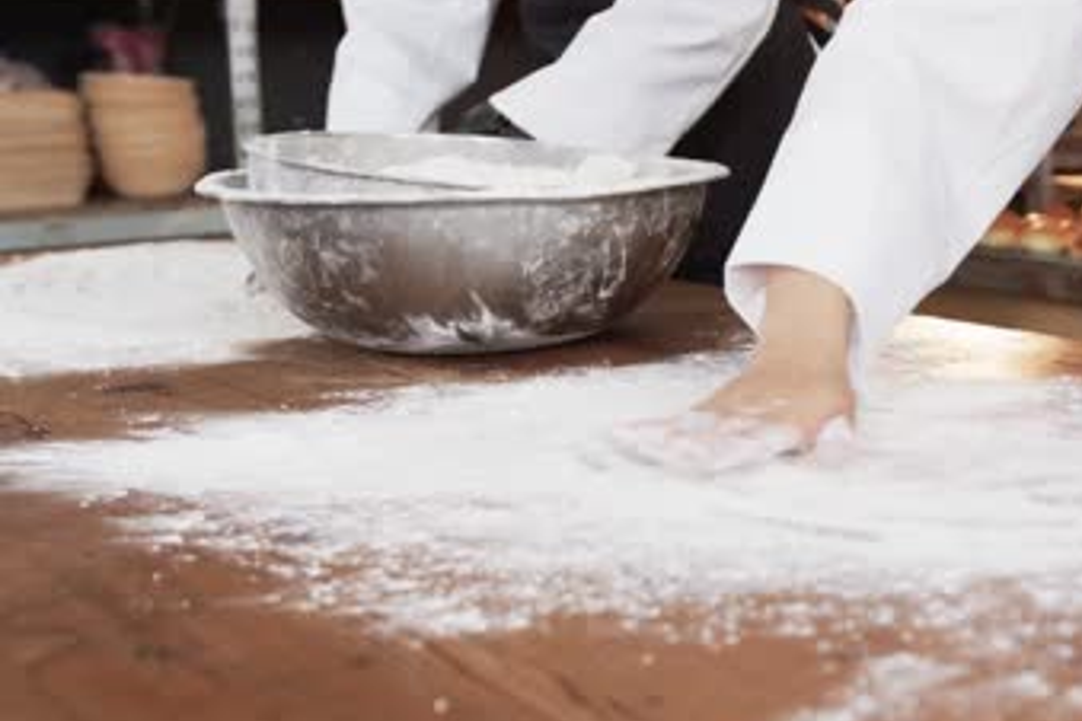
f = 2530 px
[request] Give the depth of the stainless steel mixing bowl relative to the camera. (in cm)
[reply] 176
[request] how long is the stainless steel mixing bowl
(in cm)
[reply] 34
